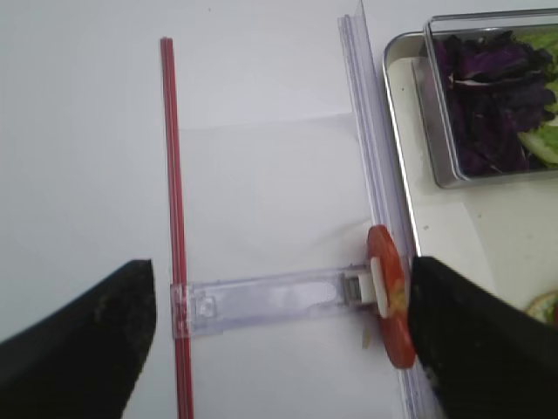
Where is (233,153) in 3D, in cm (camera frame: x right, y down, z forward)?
(-3.9, -3.0, 35.9)

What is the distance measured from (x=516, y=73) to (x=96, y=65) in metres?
0.36

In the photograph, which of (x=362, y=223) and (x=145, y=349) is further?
(x=362, y=223)

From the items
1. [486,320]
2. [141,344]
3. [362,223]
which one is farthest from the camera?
[362,223]

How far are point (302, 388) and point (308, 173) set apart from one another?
0.548 feet

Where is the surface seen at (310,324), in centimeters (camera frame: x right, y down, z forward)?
(2.4, 10.5, 33.1)

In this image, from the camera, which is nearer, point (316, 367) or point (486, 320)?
point (486, 320)

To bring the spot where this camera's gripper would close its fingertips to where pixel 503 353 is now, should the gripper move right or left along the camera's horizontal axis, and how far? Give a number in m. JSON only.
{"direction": "right", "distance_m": 0.038}

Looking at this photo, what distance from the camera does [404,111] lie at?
1.236ft

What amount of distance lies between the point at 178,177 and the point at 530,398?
0.31 meters

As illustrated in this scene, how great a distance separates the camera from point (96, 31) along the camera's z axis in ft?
1.24

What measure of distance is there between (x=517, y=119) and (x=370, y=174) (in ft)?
0.44

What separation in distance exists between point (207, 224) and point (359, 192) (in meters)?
0.13

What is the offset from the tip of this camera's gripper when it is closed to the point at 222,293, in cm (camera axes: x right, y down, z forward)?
(-4.6, 5.3, 21.1)

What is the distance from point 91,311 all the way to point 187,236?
0.841 feet

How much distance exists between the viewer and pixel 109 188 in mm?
346

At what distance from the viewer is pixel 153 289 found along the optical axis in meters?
0.12

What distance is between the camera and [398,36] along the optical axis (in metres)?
0.37

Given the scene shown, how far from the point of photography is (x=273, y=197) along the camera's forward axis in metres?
0.35

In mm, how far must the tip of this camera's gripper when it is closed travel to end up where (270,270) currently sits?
221

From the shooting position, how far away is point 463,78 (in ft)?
1.18

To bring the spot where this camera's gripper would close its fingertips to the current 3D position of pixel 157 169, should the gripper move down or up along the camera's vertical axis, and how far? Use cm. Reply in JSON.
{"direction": "up", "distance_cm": 4.4}

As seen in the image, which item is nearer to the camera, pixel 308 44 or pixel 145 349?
pixel 145 349

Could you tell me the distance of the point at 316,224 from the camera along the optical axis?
1.147 ft

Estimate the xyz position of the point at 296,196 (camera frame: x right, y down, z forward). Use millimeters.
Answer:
(13, 6, 354)

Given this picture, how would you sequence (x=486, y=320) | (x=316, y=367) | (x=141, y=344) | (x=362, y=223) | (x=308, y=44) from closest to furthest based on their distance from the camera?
(x=486, y=320), (x=141, y=344), (x=316, y=367), (x=362, y=223), (x=308, y=44)

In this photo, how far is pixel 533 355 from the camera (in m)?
0.07
